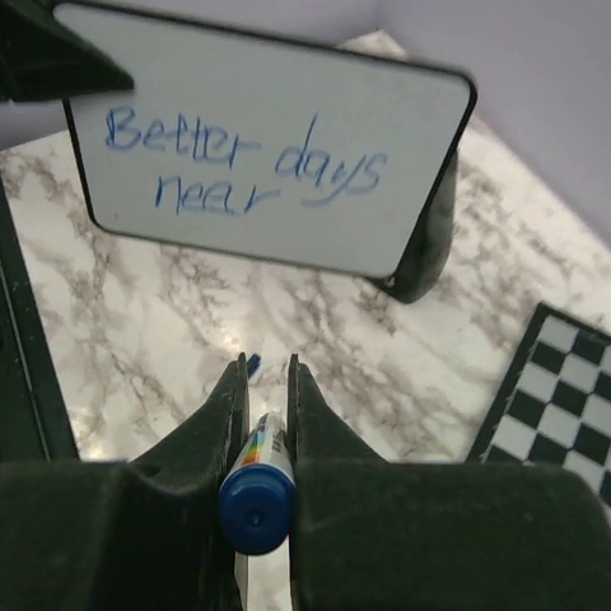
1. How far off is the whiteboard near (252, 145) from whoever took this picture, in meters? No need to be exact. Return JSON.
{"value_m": 0.39}
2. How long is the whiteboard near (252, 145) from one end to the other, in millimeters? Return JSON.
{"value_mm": 291}
